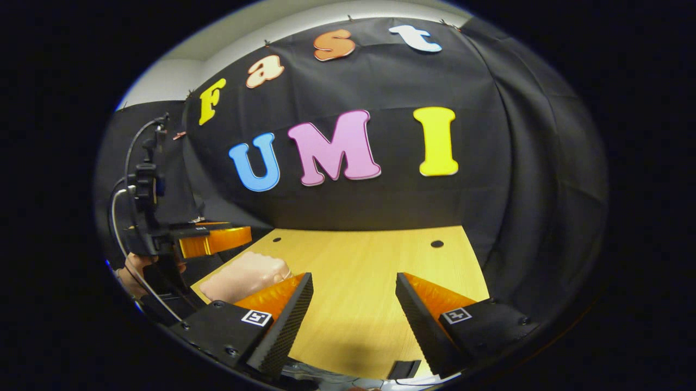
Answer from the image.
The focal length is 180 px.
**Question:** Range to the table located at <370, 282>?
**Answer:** Around 53.1 cm.

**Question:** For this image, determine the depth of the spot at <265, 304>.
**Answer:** Around 8.7 cm.

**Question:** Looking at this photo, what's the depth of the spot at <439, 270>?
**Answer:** Around 49.8 cm.

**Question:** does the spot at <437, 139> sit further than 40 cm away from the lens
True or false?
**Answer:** True.

